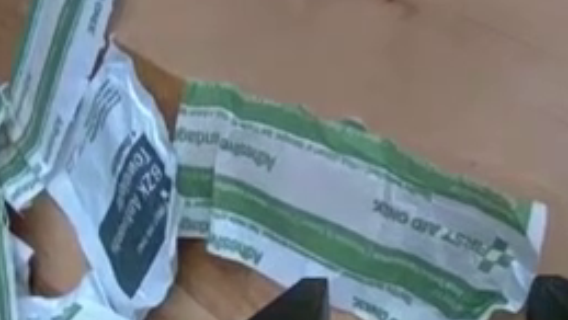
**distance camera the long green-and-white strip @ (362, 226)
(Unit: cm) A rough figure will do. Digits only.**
12

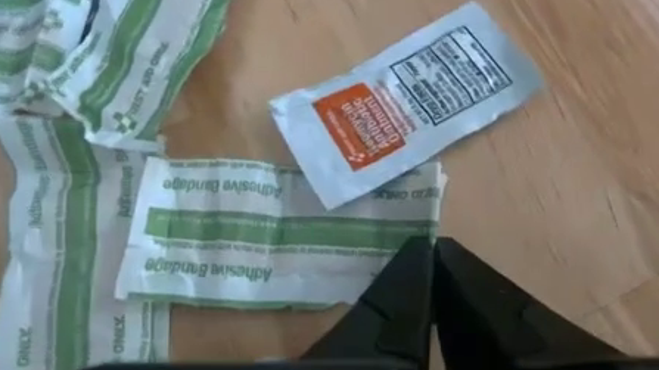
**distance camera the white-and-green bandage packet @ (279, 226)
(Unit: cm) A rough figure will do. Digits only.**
10

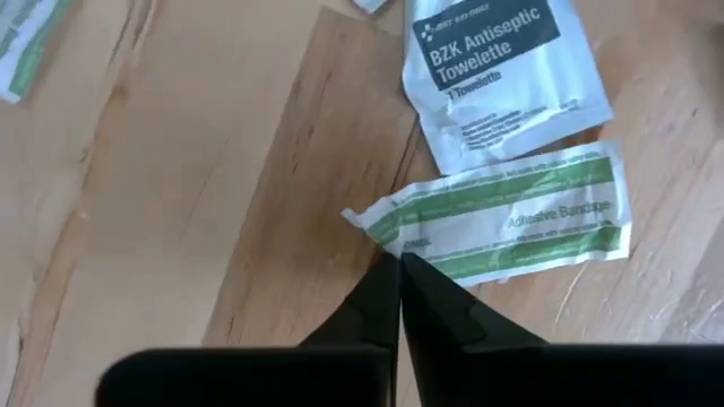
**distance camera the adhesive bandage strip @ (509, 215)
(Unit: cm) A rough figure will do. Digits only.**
10

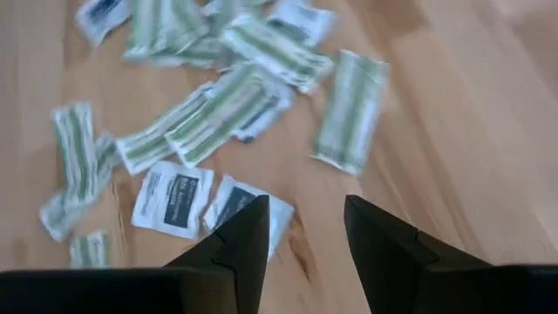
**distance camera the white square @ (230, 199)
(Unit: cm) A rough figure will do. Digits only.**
20

